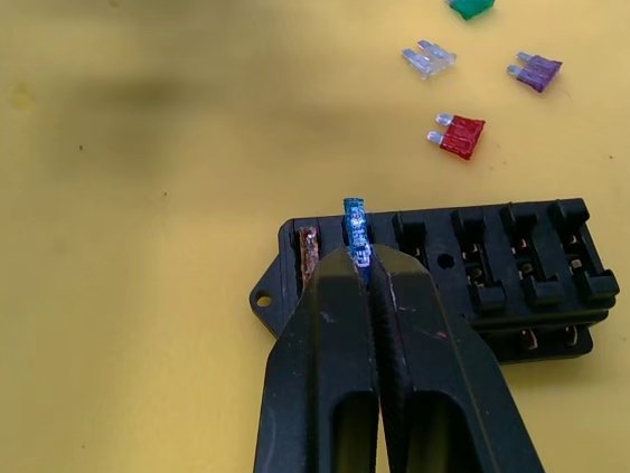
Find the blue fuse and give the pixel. <354, 225>
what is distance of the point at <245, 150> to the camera 17.0 cm.
